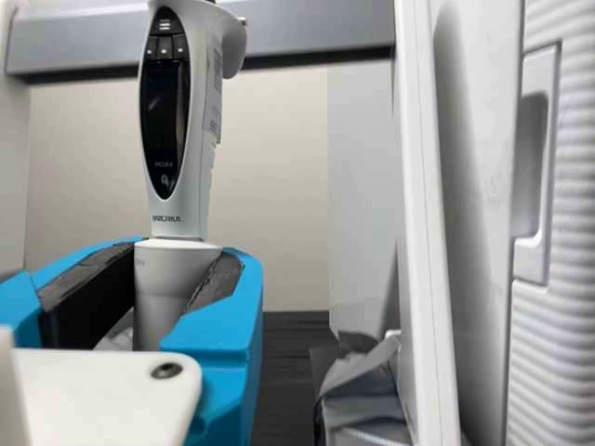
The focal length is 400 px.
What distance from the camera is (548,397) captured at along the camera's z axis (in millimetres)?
196

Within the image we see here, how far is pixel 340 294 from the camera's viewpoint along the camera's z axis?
1.657ft

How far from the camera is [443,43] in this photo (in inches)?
10.39

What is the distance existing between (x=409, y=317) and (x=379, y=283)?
156 mm

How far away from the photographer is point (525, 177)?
202 mm

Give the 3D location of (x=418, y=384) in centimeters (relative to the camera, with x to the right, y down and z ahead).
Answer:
(6.1, 8.1, 20.7)

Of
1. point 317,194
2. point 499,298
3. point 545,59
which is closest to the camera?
point 545,59

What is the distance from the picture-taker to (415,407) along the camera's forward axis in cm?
21.1

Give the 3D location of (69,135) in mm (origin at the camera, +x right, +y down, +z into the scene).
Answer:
(-491, -191, 884)

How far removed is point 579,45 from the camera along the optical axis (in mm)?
171

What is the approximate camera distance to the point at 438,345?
20.5 centimetres

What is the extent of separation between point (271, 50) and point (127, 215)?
0.73m

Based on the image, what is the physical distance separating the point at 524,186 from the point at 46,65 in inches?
11.46

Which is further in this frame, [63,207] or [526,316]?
[63,207]

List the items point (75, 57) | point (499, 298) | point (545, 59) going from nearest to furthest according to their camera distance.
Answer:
point (545, 59), point (499, 298), point (75, 57)

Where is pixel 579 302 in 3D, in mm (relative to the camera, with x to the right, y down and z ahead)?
(125, 35, 182)

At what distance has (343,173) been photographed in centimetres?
47.3

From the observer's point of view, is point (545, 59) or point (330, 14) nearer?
point (545, 59)

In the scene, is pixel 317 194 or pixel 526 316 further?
pixel 317 194

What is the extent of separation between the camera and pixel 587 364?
0.606 feet

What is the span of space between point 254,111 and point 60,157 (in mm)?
431

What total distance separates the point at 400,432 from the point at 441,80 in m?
0.22

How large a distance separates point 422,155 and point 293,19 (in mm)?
114
